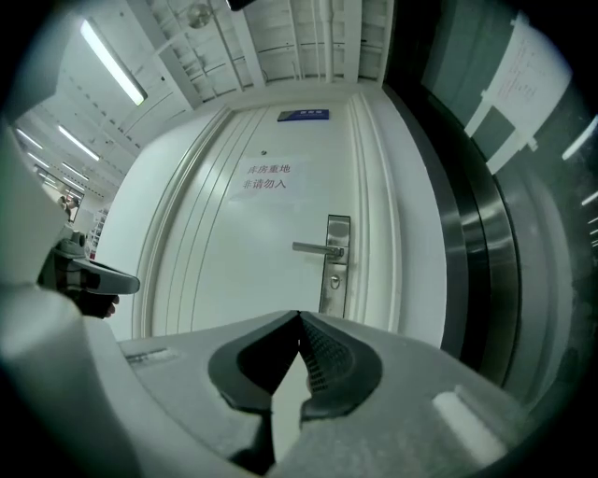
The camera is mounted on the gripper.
Question: Which is farther away in this picture, the point at x=188, y=167 or the point at x=289, y=230? Tell me briefly.
Answer: The point at x=188, y=167.

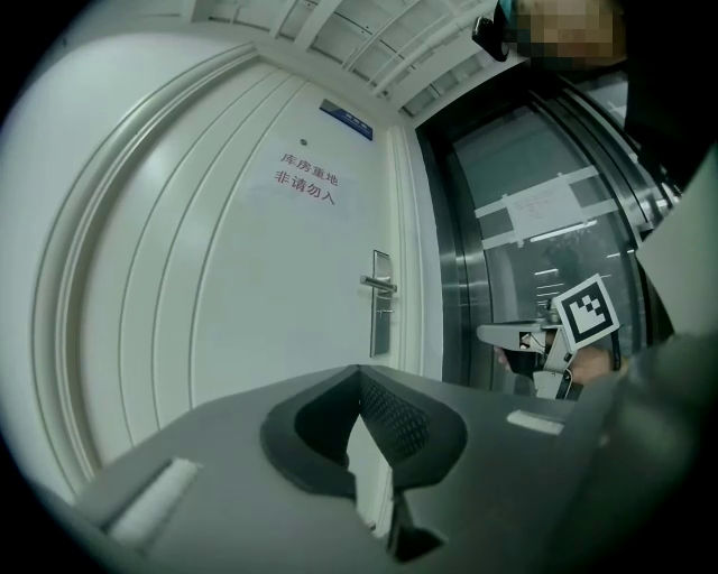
Question: Which is farther away in this picture, the point at x=319, y=149 or the point at x=312, y=333? Tell me briefly.
Answer: The point at x=319, y=149.

